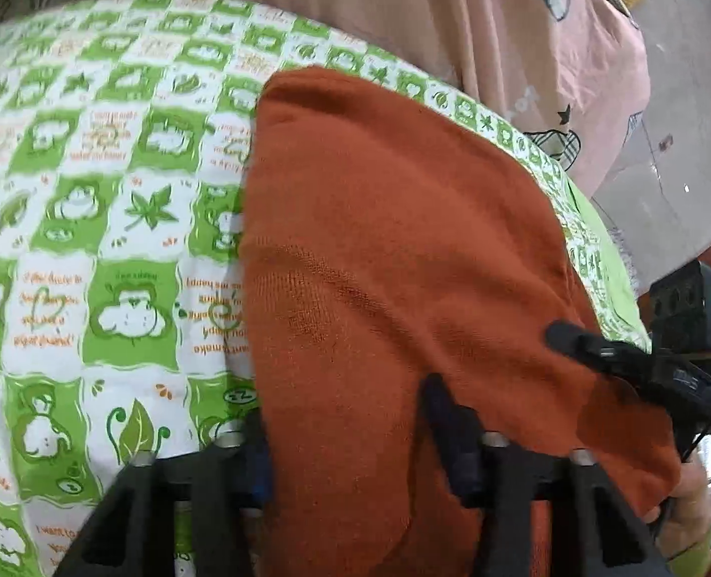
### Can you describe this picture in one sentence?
A rust-orange piece of fabric lies over a green and white patterned cloth, with black gripper parts in the foreground and another black device and part of a hand at the right.

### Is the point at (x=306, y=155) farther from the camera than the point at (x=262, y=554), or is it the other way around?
Probably the point at (x=306, y=155).

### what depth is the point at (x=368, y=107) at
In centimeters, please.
Maybe 16.1 cm.

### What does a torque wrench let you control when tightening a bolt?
How much turning force is applied

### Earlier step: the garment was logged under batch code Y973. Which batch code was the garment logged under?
Y973

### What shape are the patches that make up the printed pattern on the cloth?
Roughly square

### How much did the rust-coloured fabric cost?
The photo can't show what it cost.

